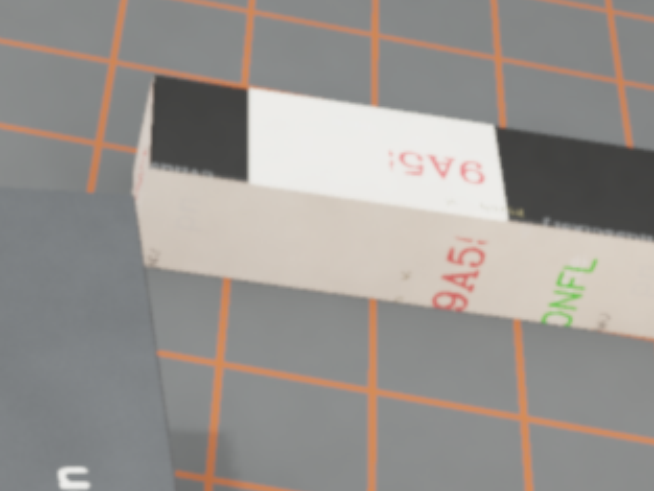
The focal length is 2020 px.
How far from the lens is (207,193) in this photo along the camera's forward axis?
0.57 m

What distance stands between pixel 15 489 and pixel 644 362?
25.3 centimetres

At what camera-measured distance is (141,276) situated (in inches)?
18.05

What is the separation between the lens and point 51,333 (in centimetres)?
43.8

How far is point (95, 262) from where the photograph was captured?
0.46 m

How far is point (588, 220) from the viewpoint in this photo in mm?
585

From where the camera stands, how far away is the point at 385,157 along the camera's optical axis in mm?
586

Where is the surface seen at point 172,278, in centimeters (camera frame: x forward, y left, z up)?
(58.4, 4.5, -1.0)

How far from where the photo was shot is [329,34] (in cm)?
69.4

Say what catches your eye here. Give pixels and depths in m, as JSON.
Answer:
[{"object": "box", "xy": [469, 216], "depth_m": 0.576}]

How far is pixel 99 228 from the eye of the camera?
46.8 centimetres

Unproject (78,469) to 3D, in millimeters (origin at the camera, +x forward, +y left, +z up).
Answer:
(411, 51, -46)
